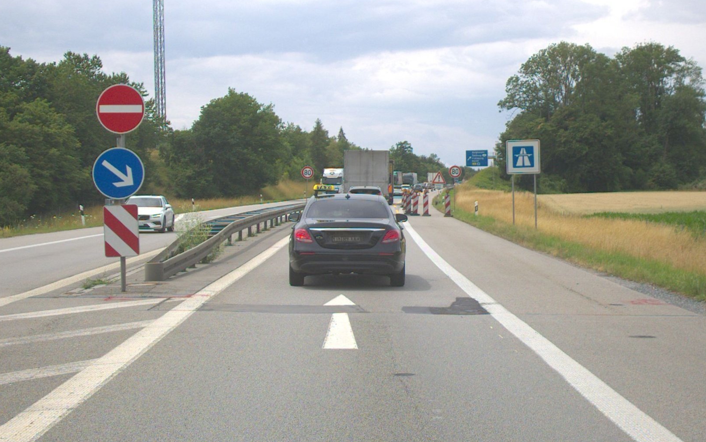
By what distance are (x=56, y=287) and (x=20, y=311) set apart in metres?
4.75

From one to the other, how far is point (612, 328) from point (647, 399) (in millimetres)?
5992

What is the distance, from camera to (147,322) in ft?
56.2

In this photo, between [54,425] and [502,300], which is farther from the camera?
[502,300]

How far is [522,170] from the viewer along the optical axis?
56404mm

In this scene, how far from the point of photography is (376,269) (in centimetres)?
2193

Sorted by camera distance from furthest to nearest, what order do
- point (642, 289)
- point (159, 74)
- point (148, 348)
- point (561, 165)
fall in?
point (561, 165)
point (642, 289)
point (159, 74)
point (148, 348)

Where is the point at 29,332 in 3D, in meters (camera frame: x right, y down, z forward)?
(-3.42, 1.17, 15.82)

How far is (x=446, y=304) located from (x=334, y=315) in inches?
103

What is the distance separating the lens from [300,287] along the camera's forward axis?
23741 millimetres

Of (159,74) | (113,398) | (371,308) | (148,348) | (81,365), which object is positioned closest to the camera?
(113,398)

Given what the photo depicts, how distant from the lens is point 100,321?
677 inches

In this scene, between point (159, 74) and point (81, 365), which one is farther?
point (159, 74)

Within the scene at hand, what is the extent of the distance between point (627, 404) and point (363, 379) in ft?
7.56

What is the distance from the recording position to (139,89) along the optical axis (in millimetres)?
22797

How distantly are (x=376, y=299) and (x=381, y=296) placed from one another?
49cm

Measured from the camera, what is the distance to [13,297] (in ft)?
67.0

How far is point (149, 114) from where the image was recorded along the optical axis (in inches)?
898

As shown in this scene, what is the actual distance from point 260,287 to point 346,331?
7.40 meters

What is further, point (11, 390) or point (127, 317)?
point (127, 317)

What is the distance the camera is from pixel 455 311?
19463 mm

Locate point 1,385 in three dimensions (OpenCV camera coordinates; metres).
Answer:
(-2.73, 1.26, 11.59)

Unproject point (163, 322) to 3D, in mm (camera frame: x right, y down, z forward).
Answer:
(-2188, 1159, 17226)
